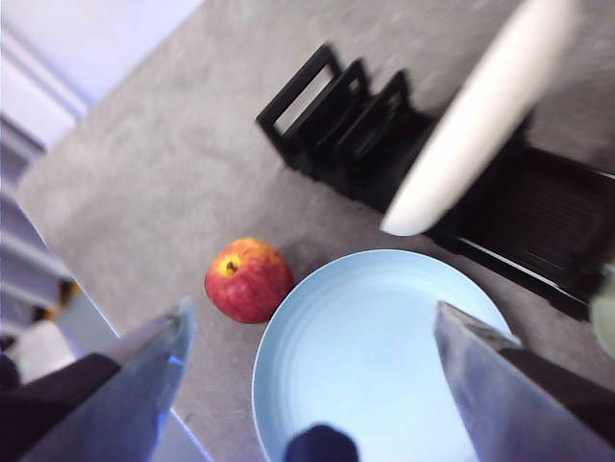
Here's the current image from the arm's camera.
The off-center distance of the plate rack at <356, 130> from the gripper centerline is 37 mm right.
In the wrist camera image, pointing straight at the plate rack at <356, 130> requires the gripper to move up.
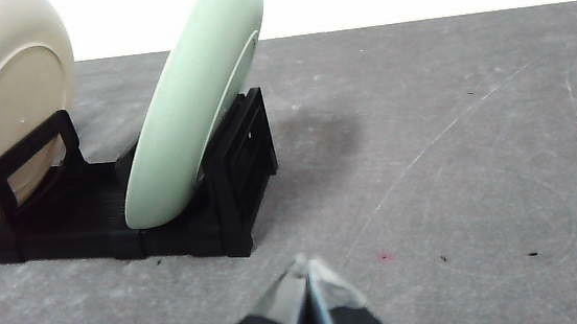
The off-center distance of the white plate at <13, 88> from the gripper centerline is 206 mm left.
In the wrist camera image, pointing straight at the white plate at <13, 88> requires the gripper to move up.
